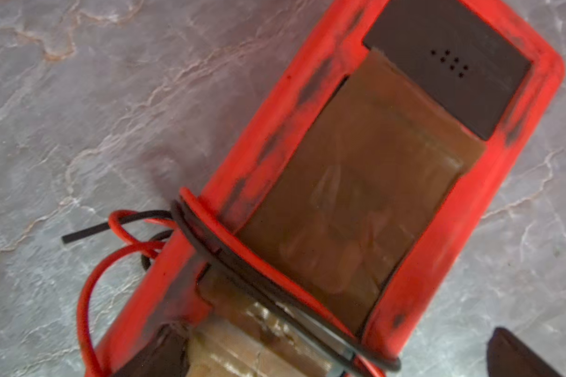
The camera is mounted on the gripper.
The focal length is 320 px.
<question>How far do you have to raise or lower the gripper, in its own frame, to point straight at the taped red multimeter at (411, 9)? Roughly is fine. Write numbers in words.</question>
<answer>nine centimetres up</answer>
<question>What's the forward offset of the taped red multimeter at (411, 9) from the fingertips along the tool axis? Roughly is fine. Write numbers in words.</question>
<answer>five centimetres</answer>
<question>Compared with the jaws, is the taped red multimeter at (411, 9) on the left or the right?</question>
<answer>right</answer>
